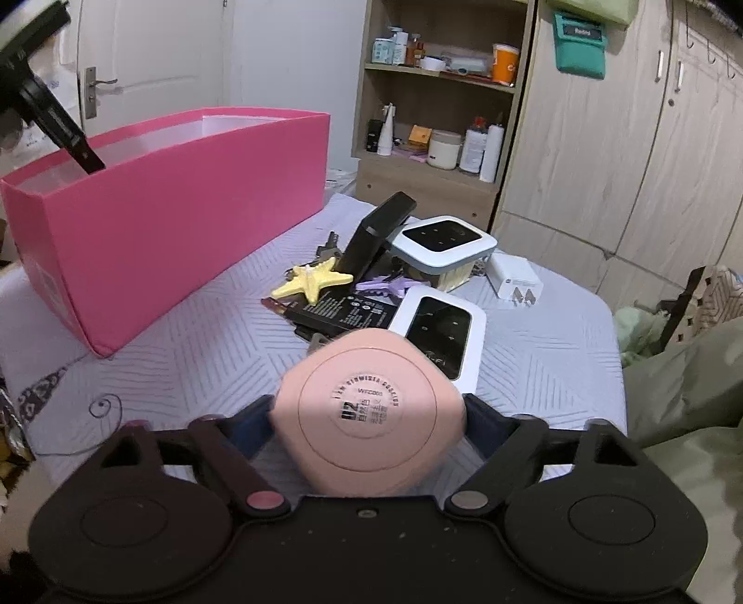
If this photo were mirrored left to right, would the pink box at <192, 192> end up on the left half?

No

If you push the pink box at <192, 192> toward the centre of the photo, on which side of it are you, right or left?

Left

